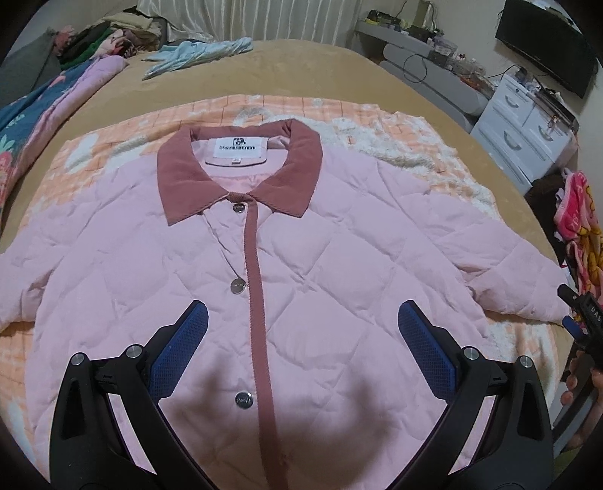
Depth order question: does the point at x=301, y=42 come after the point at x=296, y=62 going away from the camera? Yes.
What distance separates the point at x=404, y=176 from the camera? Depth: 0.309 m.
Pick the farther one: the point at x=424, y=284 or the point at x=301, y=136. The point at x=301, y=136 is the farther one.
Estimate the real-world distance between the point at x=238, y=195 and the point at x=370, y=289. roughly 0.173 m
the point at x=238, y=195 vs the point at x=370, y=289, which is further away The point at x=238, y=195, by depth.
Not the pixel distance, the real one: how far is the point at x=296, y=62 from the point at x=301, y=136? Roughly 0.640 m in a straight line.
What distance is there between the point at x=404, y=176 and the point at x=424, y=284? About 0.171 m apart.
